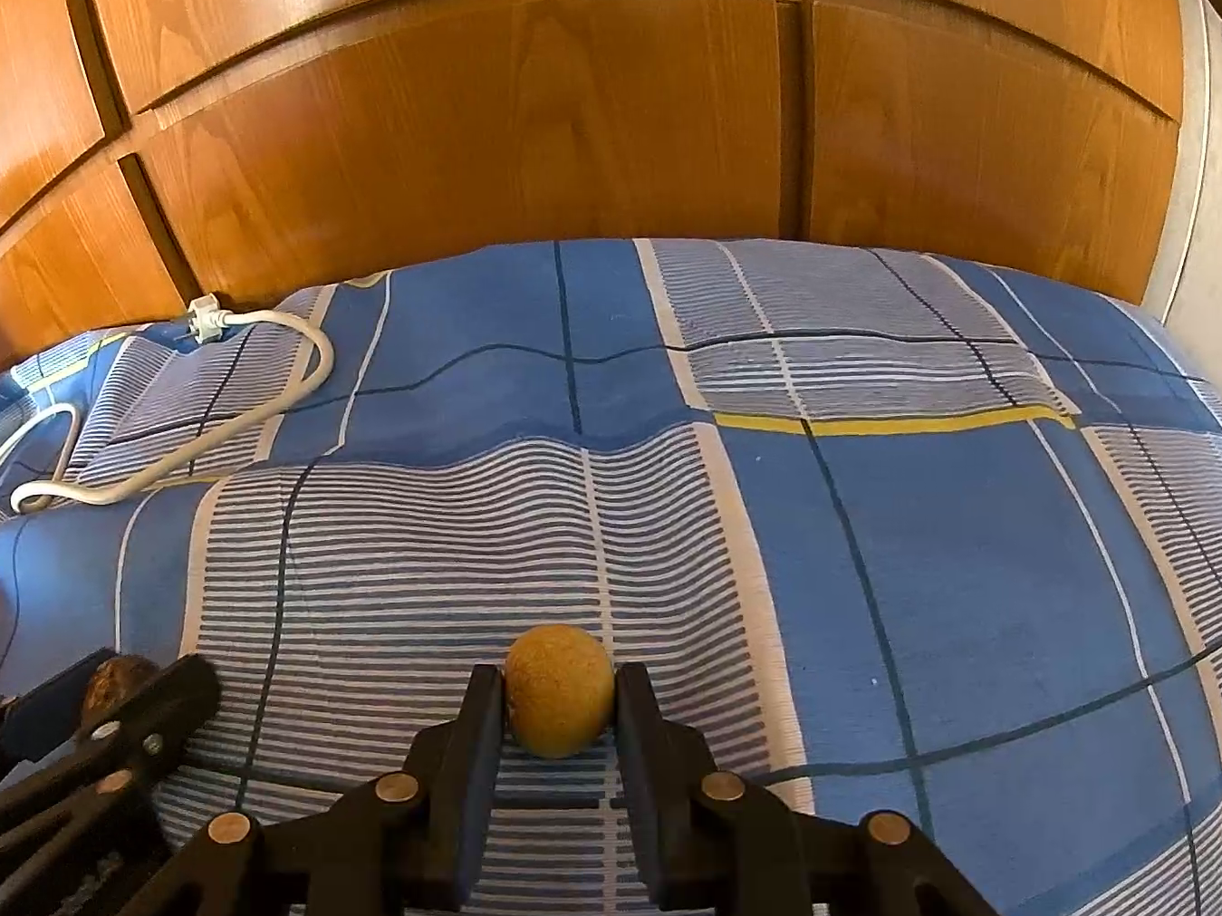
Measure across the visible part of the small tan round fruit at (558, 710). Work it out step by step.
Real span ≈ 2.9 cm
Endpoints: (558, 623), (558, 758)
Span in the image = 758 - 623 = 135 px
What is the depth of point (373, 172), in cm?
24.7
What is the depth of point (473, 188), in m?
0.260
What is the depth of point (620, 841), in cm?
10.1
